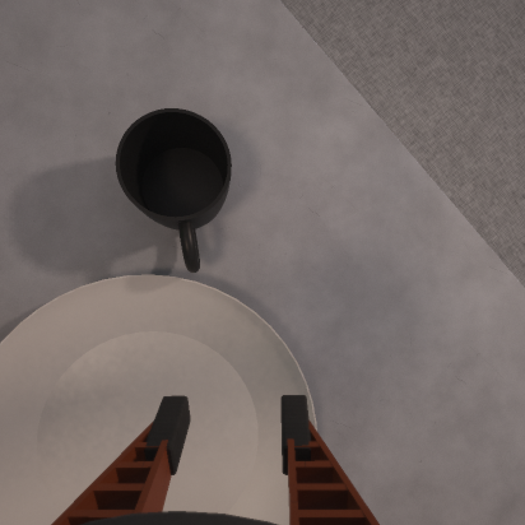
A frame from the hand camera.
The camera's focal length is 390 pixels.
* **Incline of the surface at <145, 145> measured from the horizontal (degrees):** 87
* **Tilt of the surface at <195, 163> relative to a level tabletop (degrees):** 0
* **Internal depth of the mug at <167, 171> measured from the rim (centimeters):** 5.8
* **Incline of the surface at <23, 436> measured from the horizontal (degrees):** 21
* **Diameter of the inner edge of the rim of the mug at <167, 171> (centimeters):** 7.2
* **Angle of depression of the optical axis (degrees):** 83
